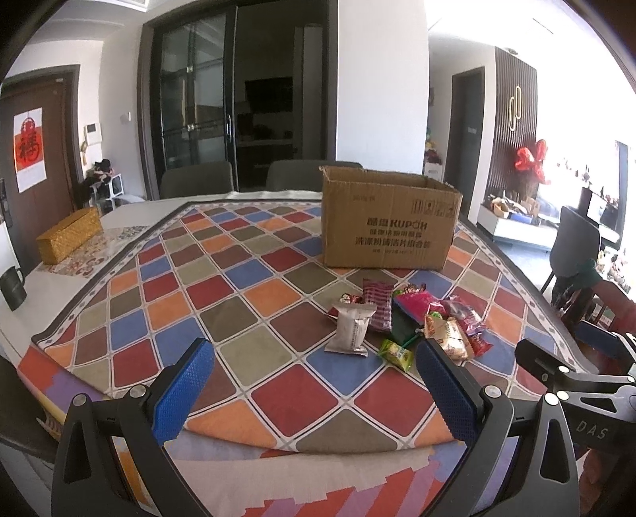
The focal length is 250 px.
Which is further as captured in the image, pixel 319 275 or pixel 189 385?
pixel 319 275

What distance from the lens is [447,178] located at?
10.139ft

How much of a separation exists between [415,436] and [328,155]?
154.5 cm

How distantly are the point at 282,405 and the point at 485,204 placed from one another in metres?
2.76

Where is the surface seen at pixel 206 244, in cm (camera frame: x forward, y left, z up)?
(49.6, 23.6, 5.6)

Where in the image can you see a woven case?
(69, 234)

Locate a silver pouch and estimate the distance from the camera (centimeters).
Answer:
(352, 328), 25.8 centimeters

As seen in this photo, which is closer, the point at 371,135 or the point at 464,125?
the point at 371,135

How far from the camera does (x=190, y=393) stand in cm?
7.9

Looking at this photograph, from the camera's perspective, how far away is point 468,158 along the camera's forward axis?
255.4 cm

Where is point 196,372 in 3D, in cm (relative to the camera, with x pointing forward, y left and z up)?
(8.6, 4.9, -4.2)

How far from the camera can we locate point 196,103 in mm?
1358

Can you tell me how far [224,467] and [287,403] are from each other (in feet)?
0.30

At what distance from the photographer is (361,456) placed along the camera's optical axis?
6.52 inches

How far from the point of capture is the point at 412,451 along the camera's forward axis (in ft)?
0.54

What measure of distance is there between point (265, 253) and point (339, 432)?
35.3 cm

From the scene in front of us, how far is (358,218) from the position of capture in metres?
0.36

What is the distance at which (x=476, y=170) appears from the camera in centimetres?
235.3

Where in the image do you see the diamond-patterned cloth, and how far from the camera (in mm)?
(222, 285), 375 mm

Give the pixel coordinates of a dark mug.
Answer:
[12,287]

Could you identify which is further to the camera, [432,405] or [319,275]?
[319,275]
